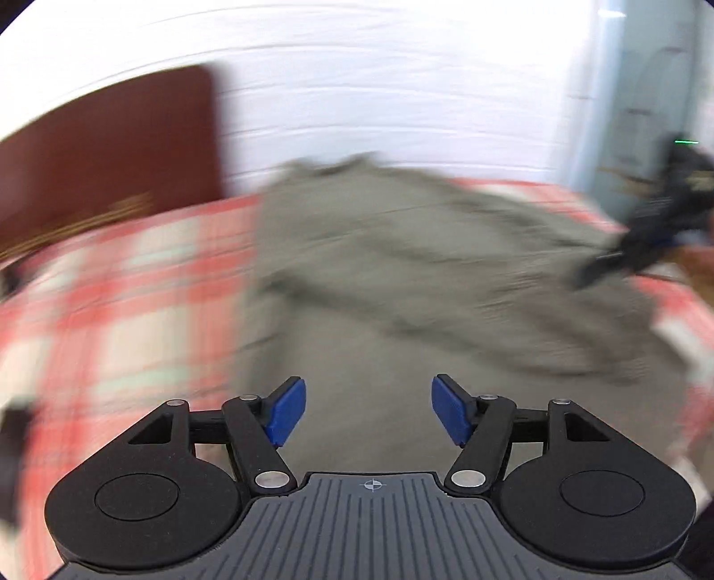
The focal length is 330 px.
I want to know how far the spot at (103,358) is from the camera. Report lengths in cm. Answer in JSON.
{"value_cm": 24.7}
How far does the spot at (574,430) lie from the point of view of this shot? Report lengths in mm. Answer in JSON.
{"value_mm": 75}
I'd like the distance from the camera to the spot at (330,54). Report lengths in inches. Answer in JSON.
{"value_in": 17.4}
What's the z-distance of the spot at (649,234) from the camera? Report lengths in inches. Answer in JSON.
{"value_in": 7.3}
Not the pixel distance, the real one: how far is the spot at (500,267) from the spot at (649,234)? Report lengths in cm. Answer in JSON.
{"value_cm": 19.9}
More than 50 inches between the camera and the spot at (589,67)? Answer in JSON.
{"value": false}
